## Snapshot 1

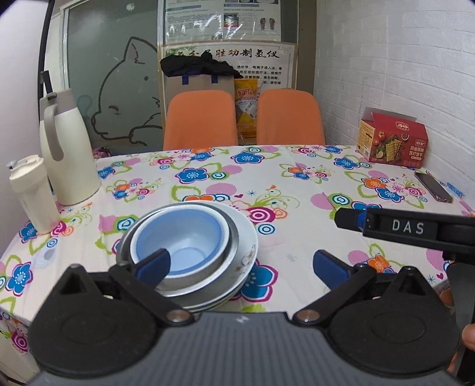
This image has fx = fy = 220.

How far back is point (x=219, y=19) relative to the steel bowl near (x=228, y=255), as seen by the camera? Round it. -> 88 cm
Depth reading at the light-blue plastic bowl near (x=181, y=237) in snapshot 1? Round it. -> 28 cm
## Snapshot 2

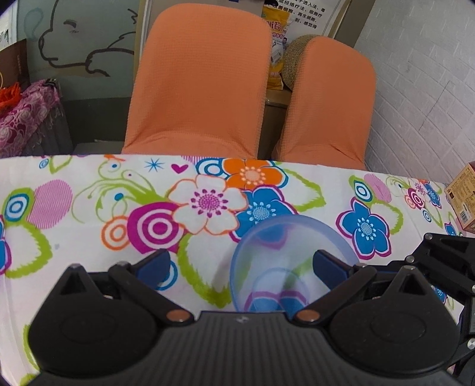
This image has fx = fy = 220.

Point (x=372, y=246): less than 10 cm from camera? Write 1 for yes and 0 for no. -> 0
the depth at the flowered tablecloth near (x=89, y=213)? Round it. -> 16 cm
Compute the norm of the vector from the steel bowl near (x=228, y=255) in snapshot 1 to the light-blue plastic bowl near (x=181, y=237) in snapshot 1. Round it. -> 9 cm
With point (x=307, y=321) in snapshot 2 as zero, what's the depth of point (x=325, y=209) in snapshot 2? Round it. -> 17 cm
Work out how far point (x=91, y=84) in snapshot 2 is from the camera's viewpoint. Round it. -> 85 cm
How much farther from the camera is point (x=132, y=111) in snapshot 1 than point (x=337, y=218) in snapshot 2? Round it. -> 117 cm
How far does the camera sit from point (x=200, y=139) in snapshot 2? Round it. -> 61 cm
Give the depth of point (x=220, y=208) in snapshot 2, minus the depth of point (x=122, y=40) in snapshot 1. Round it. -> -88 cm
